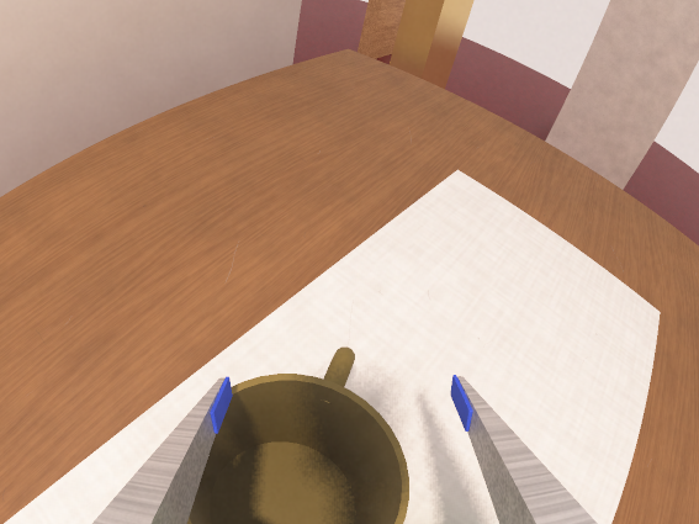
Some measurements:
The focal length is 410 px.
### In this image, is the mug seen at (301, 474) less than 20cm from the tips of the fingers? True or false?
true

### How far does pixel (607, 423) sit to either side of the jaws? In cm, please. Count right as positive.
20.7

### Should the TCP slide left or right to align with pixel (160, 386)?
left

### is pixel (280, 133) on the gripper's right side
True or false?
false

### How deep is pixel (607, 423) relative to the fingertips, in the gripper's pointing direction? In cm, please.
8.8

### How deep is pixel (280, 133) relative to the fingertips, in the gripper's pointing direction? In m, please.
0.340

